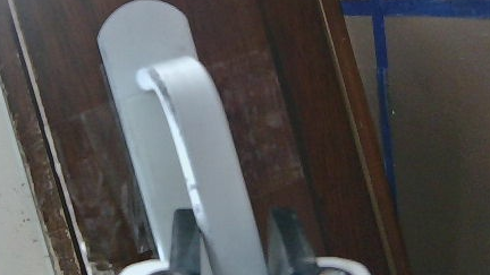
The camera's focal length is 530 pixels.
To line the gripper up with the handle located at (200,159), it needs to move 1.0 centimetres left.
